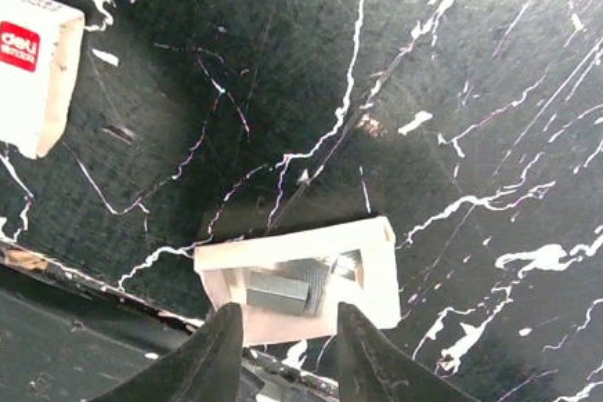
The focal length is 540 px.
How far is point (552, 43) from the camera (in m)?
0.130
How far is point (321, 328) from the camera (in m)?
0.160
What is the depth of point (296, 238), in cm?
15.1
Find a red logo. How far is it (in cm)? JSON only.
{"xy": [18, 46], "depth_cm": 10.8}
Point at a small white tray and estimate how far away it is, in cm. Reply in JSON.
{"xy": [300, 272], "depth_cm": 15.4}
